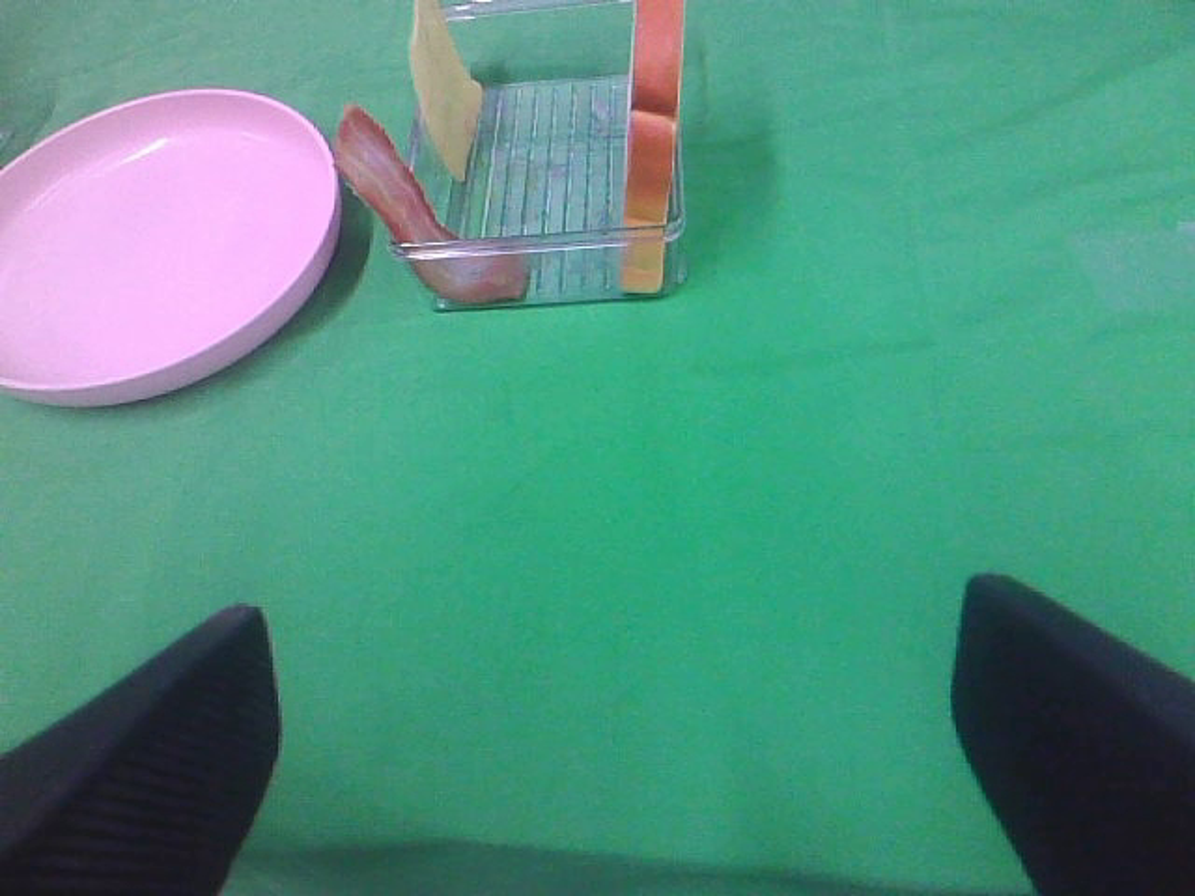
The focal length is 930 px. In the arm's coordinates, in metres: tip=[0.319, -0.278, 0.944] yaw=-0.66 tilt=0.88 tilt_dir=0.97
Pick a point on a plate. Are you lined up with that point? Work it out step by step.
Plate: at (172, 223)
Spot straight below the gripper: (621, 830)
Offset right in the picture: about -0.227 m
Offset up in the picture: about 0.294 m
Picture right, in the arm's axes = (cos(yaw), sin(yaw)) = (cos(-0.66), sin(-0.66)) = (0.790, -0.613)
Picture up, in the arm's axes = (-sin(yaw), cos(yaw)) = (0.613, 0.790)
Move = offset right * picture right + offset up * picture up = -0.227 * (0.790, -0.613) + 0.294 * (0.613, 0.790) = (0.001, 0.371) m
New position = tip + move = (0.319, -0.278) + (0.001, 0.371) = (0.320, 0.093) m
Length of the move = sqrt(0.001^2 + 0.371^2) = 0.371 m
Lined up (within 0.02 m)? 0.371 >= 0.02, so no
